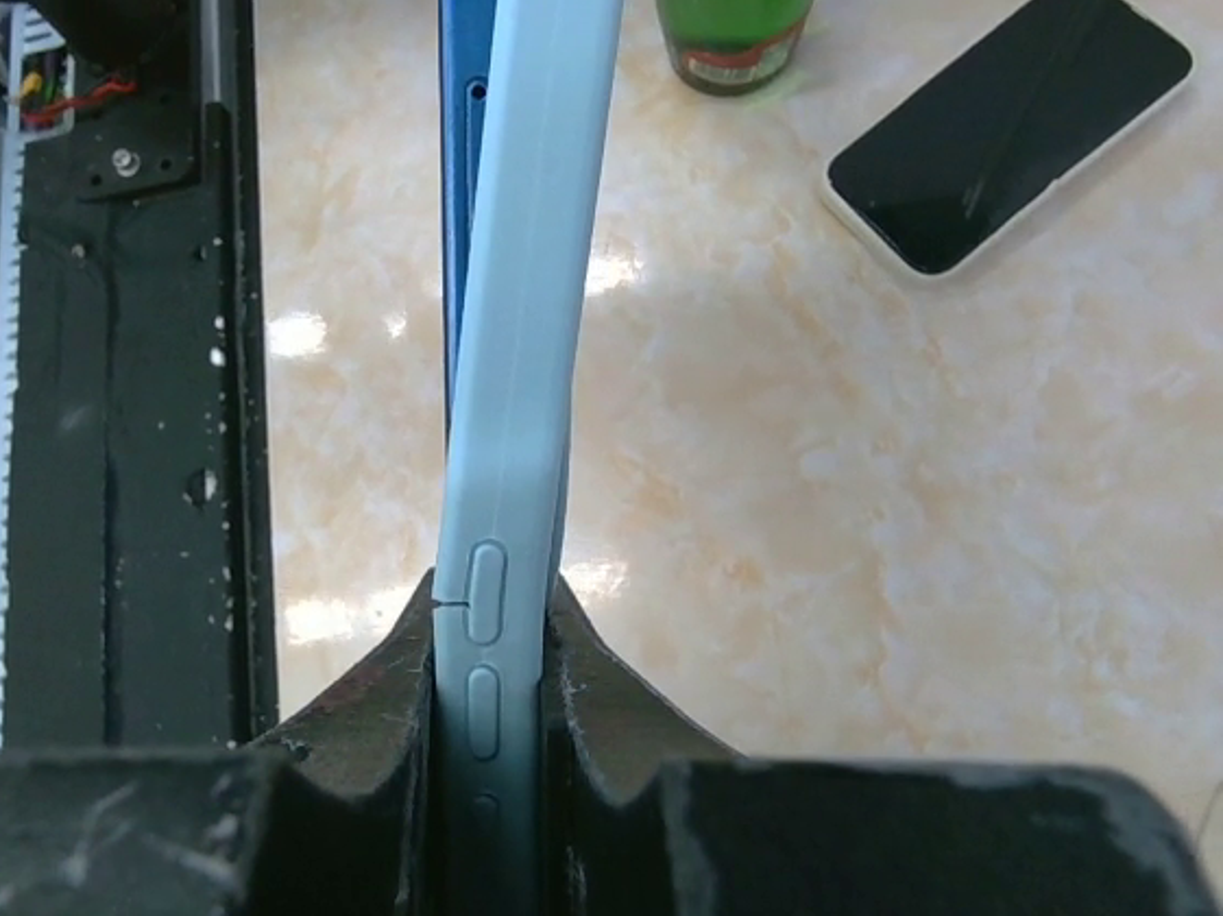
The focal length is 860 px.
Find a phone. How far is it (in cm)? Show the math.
Location: (1075, 68)
Edges: (866, 237), (1141, 16)
Apparent size = sqrt((1141 - 866)^2 + (237 - 16)^2) = 353 px
Actual size ≈ 15.1 cm
Distance from the camera = focal length * actual size / apparent size = 860 * 15.1 / 353 = 36.8 cm
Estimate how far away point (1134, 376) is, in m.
0.341
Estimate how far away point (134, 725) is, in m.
0.384
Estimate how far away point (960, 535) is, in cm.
34.1
